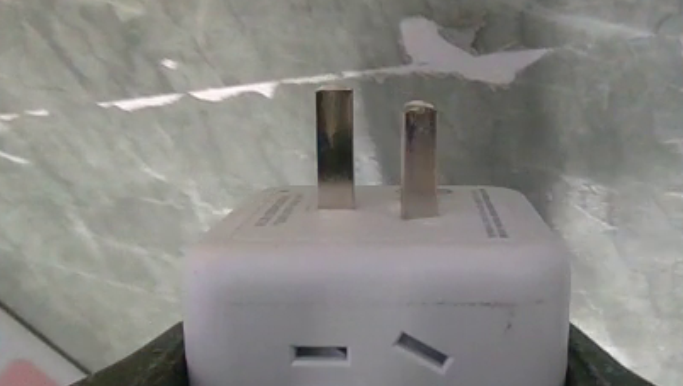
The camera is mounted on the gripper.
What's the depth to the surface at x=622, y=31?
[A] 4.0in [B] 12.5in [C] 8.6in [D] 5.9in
D
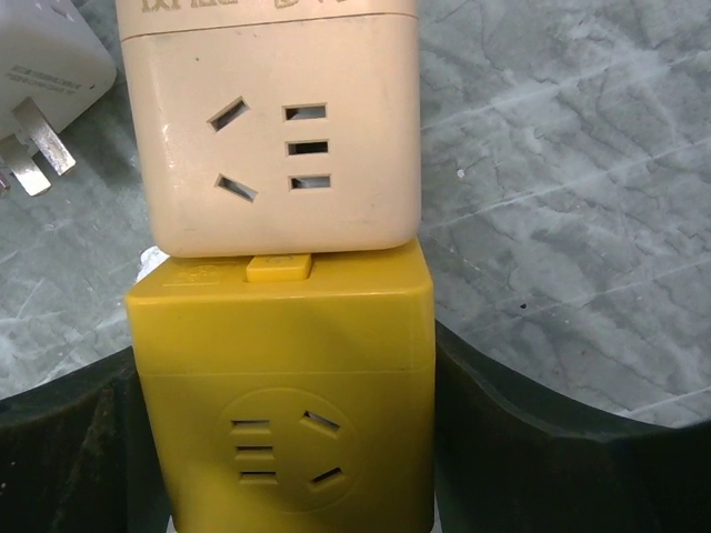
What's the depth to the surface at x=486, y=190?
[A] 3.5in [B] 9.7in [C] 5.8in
C
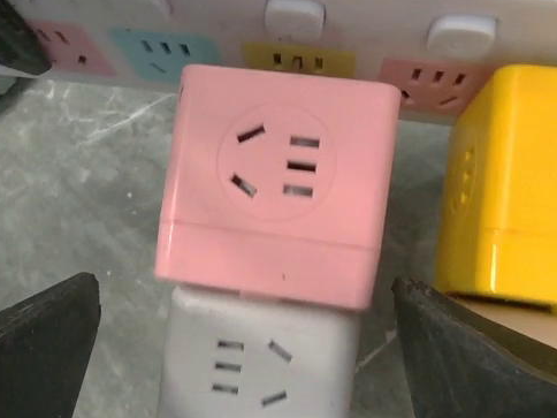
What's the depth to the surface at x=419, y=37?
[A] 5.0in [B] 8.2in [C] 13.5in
A
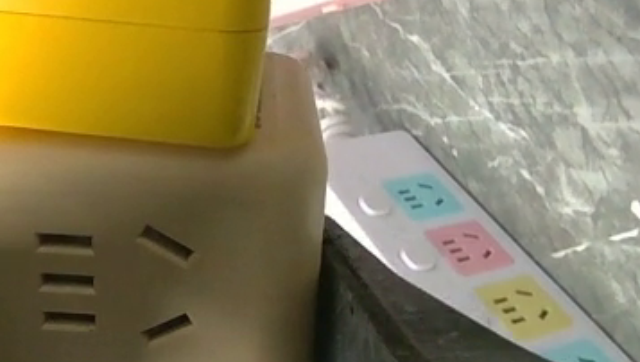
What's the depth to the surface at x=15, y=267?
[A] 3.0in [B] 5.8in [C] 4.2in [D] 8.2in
C
